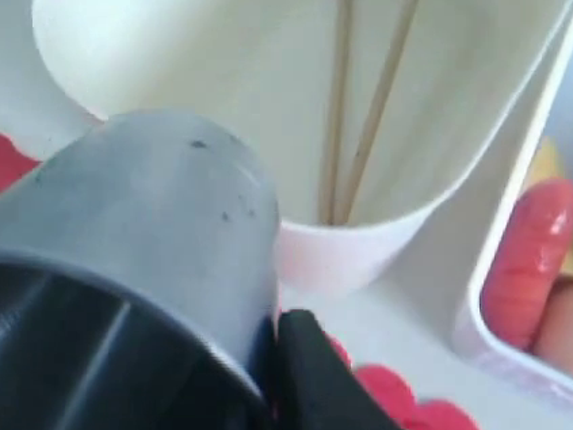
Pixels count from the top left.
what is distance of the spot at <538, 292> to the camera
Roughly is fine.
29 cm, roughly.
Of the spot at <504, 238> and the spot at <72, 91>, which sits deeper in the scene?
Looks like the spot at <504, 238>.
What distance is the spot at <377, 164> from the camera at? Roughly is fine.
Close to 37 cm.
What is the distance between the camera and the spot at <545, 201>? Roughly is fine.
Close to 29 cm.
How far is the spot at <159, 223> away from the spot at <417, 21>? Roughly is fine.
It's about 33 cm.
Check whether the distance from the camera to the spot at <417, 21> exceeds 19 cm. (yes/no)
Yes.
More than 5.3 cm between the camera and the spot at <159, 223>? (yes/no)
Yes.
how far is the spot at <545, 201> from the spot at <72, 91> in real life
Roughly is fine.
~20 cm
